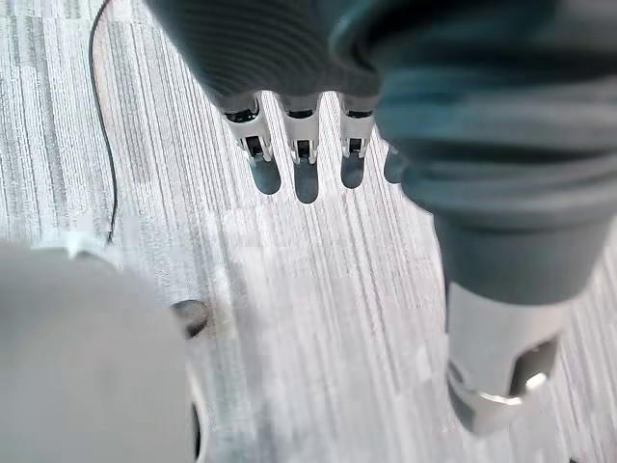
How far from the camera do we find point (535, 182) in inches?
1.69

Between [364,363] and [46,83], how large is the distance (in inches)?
29.70

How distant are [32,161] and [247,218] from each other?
1.094 feet

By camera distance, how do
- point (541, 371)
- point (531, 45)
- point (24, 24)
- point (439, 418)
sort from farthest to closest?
1. point (439, 418)
2. point (24, 24)
3. point (541, 371)
4. point (531, 45)

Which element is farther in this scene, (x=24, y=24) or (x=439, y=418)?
(x=439, y=418)

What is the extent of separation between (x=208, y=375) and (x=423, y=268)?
51.5 centimetres

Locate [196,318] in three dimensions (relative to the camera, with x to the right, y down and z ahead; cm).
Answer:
(-20.4, 13.3, 49.2)

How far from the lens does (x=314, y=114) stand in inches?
4.59

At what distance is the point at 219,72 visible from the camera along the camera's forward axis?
0.06 m

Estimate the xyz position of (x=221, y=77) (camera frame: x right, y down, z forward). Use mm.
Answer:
(-22, -37, 66)

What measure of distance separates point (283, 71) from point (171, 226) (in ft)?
1.66

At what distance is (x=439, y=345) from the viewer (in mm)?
687

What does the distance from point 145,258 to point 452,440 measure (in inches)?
29.75

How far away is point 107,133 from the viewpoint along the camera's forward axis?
48.8 cm

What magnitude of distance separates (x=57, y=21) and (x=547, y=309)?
0.75 metres

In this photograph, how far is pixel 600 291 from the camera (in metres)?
1.04

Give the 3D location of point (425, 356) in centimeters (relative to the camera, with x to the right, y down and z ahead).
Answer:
(25.0, 26.6, 66.7)

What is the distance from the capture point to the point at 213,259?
52.2 cm

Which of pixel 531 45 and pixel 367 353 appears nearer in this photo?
pixel 531 45

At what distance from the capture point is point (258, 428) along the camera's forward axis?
20.19 inches

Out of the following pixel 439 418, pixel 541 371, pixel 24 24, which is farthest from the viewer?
pixel 439 418

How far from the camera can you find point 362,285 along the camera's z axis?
24.66 inches

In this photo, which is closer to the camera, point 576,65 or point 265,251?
point 576,65
